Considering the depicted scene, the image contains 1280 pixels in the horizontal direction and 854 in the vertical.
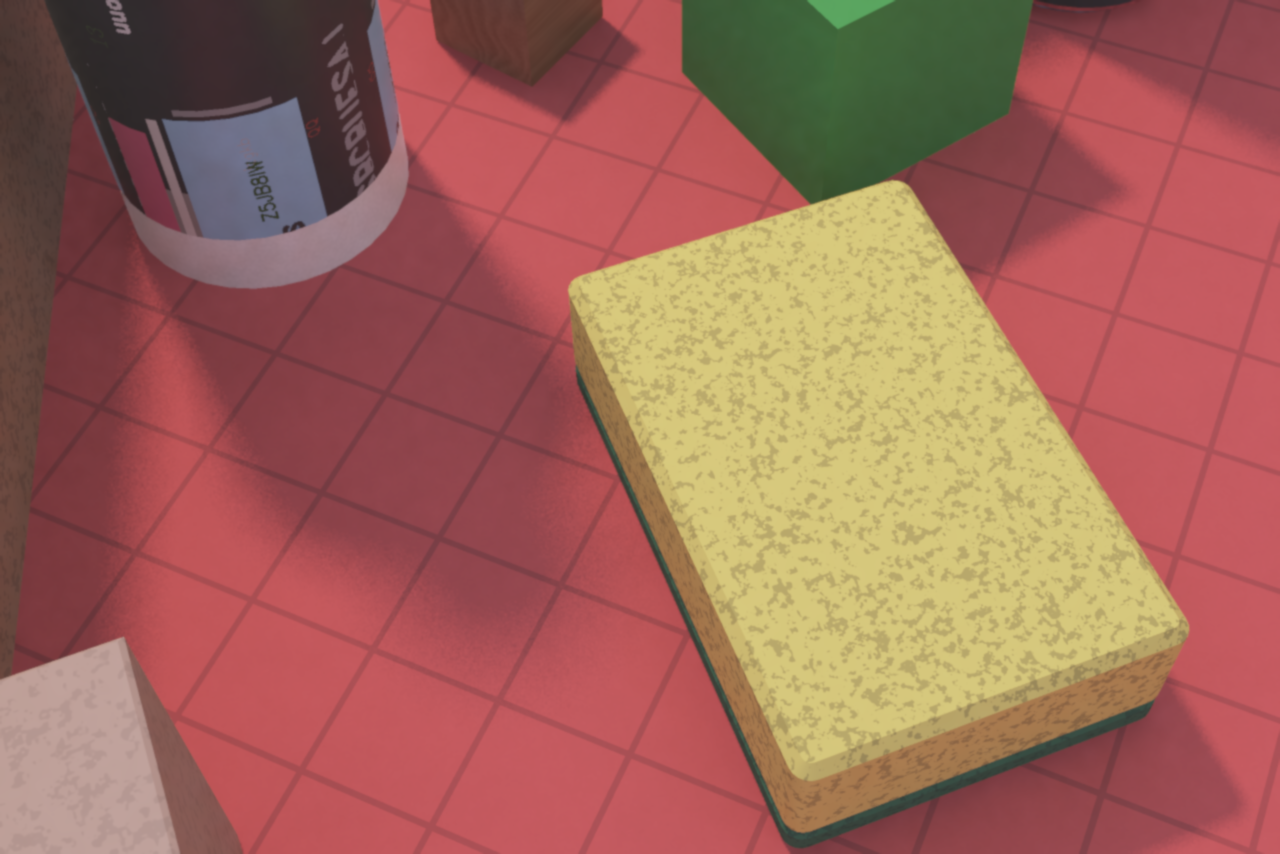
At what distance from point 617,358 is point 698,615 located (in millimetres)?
47

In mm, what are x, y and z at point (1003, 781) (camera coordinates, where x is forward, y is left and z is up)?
(287, -61, -59)

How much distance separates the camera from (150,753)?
21.7 centimetres

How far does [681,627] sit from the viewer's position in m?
0.305

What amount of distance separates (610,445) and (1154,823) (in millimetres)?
115

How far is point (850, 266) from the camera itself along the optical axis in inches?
12.27

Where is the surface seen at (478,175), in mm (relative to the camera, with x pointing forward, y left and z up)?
(368, 34, 54)

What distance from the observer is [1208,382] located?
0.333 meters

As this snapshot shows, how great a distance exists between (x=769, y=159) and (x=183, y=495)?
0.140 m

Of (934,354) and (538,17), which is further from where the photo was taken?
(538,17)

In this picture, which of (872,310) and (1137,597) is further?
(872,310)

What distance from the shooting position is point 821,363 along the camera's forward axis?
29.9 cm

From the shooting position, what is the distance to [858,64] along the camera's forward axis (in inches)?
12.95

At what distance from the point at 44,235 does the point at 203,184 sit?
4.5cm

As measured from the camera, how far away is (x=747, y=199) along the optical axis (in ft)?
1.188

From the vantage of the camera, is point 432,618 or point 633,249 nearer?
point 432,618

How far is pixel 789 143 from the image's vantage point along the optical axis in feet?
1.167
